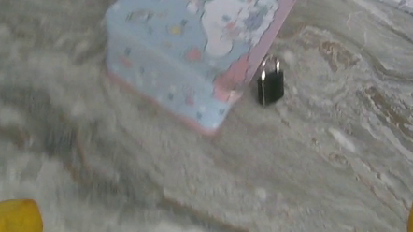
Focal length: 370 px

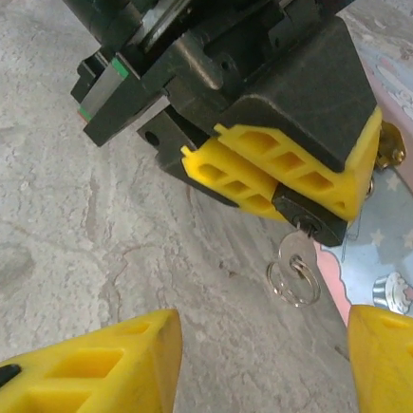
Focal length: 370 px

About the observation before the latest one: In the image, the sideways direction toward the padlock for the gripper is right.
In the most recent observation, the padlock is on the right.
